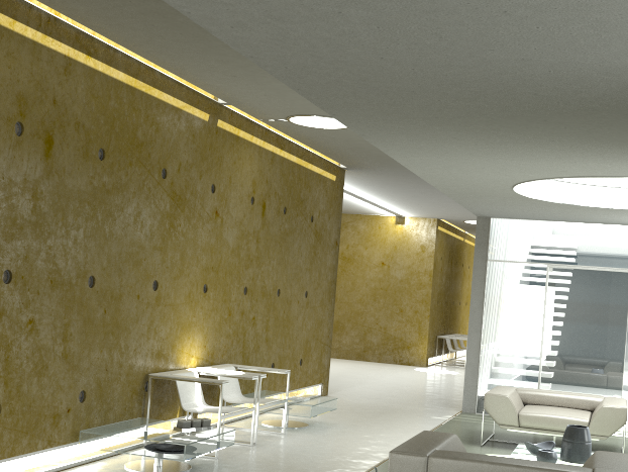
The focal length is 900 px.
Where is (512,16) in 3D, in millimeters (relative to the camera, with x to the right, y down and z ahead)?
(813, -896, 3669)

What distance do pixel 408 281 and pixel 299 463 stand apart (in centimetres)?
1225

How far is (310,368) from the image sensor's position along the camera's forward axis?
12187 mm

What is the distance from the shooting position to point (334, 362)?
19.1m

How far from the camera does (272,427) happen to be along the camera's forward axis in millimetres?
9700

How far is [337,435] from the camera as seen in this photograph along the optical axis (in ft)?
31.0

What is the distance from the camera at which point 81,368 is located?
7.08 meters

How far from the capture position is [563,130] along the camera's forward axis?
19.3 ft

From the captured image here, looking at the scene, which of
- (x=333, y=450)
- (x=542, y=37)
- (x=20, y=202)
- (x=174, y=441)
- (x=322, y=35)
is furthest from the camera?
(x=333, y=450)

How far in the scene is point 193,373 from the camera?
8461 mm

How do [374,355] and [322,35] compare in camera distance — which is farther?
[374,355]

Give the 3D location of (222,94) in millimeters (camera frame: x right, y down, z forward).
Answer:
(-857, -1335, 8693)

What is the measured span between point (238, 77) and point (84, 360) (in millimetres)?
2722

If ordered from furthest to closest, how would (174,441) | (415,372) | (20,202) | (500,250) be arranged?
(415,372)
(500,250)
(174,441)
(20,202)

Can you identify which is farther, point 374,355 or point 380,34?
point 374,355

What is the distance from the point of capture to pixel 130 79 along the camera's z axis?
298 inches

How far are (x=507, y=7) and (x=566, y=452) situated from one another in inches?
198

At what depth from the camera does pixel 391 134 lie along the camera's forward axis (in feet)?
21.7

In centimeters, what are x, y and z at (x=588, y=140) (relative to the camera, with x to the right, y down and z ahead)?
(190, -66, 613)

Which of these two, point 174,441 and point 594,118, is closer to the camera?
point 594,118

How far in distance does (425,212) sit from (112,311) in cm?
1191

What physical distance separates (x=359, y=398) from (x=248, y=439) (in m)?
4.22

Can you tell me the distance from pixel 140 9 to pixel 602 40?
11.2 ft
